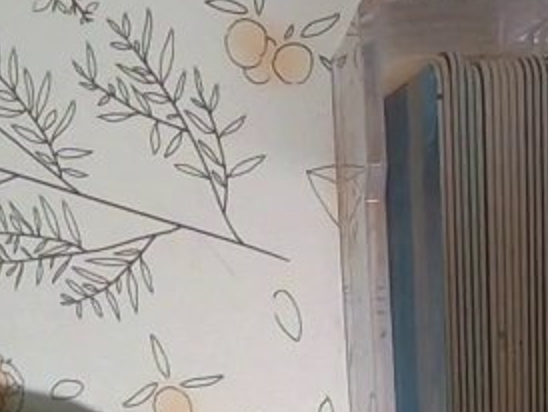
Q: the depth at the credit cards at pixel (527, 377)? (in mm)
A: 86 millimetres.
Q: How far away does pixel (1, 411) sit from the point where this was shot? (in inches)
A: 7.3 inches.
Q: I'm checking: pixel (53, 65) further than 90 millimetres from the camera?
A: Yes.
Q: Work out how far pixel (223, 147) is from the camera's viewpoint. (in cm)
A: 16.3 centimetres.
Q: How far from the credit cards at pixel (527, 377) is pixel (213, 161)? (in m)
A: 0.093 metres.
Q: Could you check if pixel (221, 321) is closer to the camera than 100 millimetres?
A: No.
